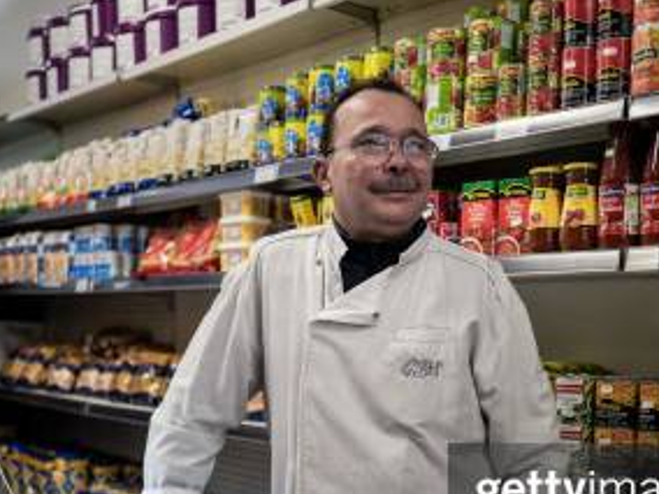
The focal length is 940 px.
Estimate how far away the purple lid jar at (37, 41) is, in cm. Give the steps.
Endpoints: (37, 23), (36, 66)
True size ≈ 22.3 cm
Apparent size = √((37 - 36)² + (66 - 23)²) = 43 px
Distance from the camera = focal length · true size / apparent size = 940 · 22.3 / 43 = 487.5 cm
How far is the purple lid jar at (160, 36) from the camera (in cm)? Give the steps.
Endpoints: (160, 9), (160, 55)
True size ≈ 19.1 cm
Apparent size = 55 - 9 = 46 px
Distance from the camera = focal length · true size / apparent size = 940 · 19.1 / 46 = 390.3 cm
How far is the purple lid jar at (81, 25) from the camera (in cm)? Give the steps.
Endpoints: (80, 4), (84, 52)
True size ≈ 23.3 cm
Apparent size = √((84 - 80)² + (52 - 4)²) = 48 px
Distance from the camera = focal length · true size / apparent size = 940 · 23.3 / 48 = 456.3 cm
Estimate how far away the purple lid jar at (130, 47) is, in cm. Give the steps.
Endpoints: (124, 23), (128, 70)
True size ≈ 20.5 cm
Apparent size = √((128 - 124)² + (70 - 23)²) = 47 px
Distance from the camera = focal length · true size / apparent size = 940 · 20.5 / 47 = 410.0 cm
